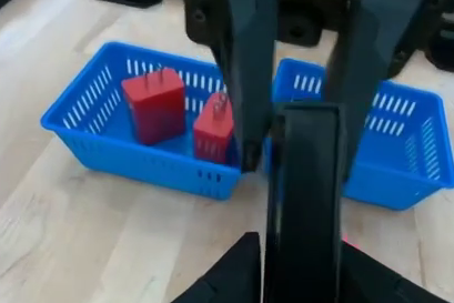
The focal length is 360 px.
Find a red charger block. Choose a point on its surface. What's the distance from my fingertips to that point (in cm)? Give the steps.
Where the fingertips would meet: at (286, 244), depth ~ 11.0 cm
Red charger block: at (154, 90), depth ~ 28.4 cm
Forward = object depth - fingertip depth = 28.4 - 11.0 = 17.4 cm
Right of the fingertips ~ -8.8 cm
Down from the fingertips ~ -9.1 cm
Straight-line distance = sqrt(forward**2 + right**2 + down**2) = sqrt(17.4**2 + (-8.8)**2 + (-9.1)**2) = 21.5 cm
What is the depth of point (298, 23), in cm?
15.2
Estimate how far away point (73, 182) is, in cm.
29.2
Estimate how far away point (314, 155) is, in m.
0.081
